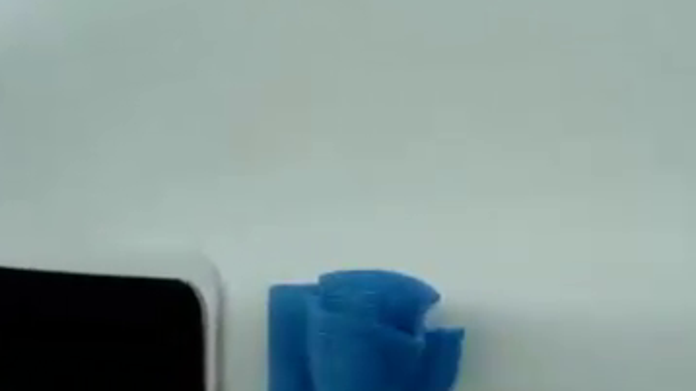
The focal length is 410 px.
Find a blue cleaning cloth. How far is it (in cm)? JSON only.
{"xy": [356, 362], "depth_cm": 10.1}
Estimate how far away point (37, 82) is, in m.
0.253
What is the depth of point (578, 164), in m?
0.154
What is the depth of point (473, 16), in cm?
17.5
